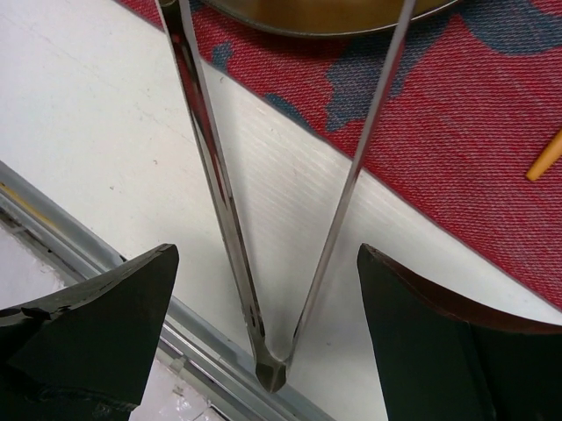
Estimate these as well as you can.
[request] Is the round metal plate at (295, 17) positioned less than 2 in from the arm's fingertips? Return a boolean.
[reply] False
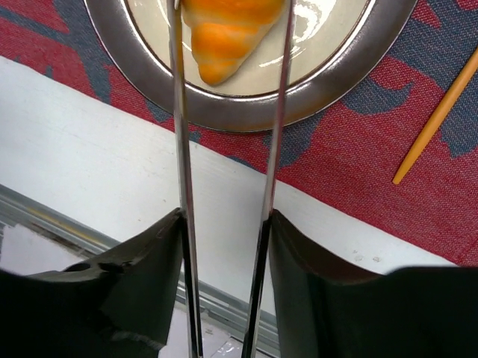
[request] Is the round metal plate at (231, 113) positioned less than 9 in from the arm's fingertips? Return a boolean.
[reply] True
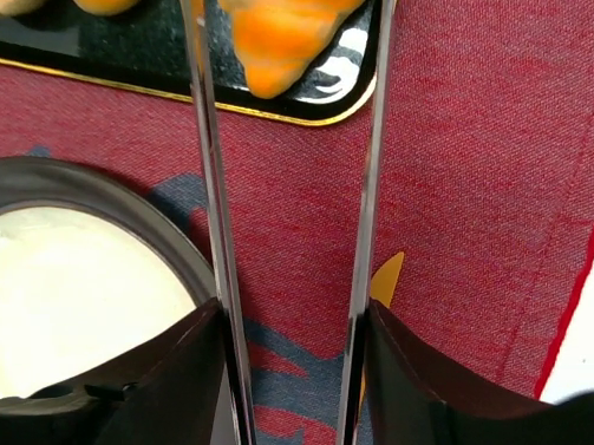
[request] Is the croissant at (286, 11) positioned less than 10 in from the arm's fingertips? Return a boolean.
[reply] True
